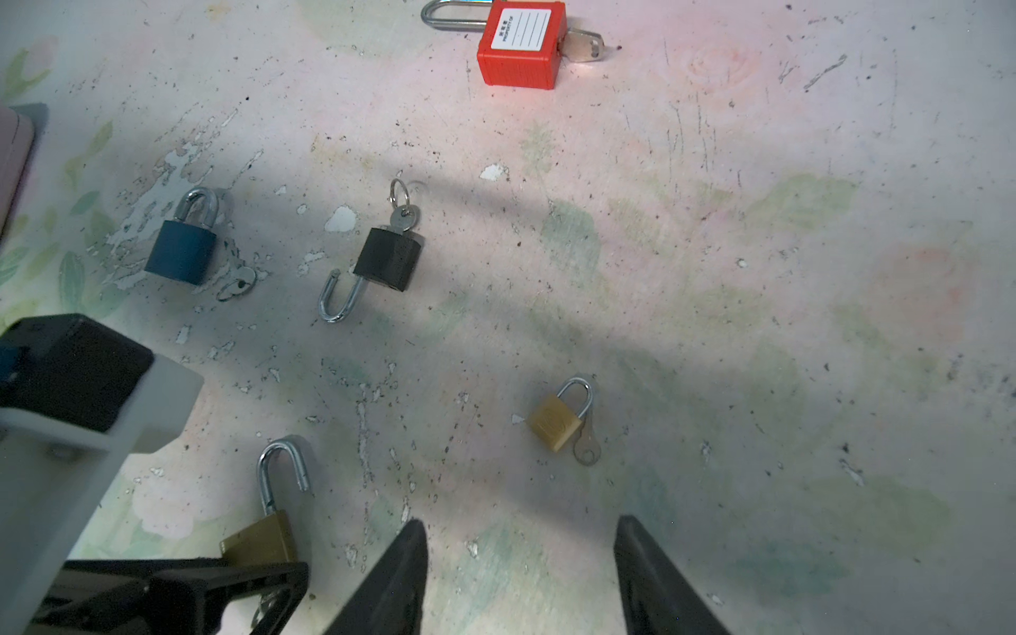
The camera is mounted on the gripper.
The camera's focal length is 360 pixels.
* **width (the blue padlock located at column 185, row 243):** 3.5 cm
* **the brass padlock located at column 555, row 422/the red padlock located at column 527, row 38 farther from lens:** the red padlock
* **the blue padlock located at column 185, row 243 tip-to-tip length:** 6.4 cm
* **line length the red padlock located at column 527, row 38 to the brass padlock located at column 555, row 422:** 20.3 cm
